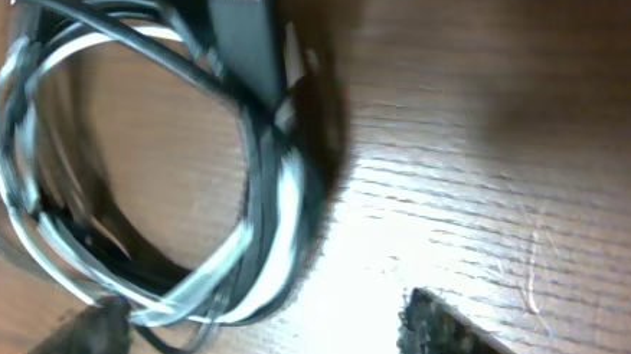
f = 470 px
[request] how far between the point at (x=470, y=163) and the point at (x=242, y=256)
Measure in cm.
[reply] 7.0 cm
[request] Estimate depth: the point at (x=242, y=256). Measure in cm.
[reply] 14.3 cm
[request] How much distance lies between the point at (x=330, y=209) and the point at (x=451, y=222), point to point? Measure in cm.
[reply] 3.4 cm
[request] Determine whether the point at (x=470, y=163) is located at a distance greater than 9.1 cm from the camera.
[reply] Yep
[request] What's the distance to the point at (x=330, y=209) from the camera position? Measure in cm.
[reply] 14.5 cm
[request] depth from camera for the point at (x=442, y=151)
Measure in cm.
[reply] 12.8 cm
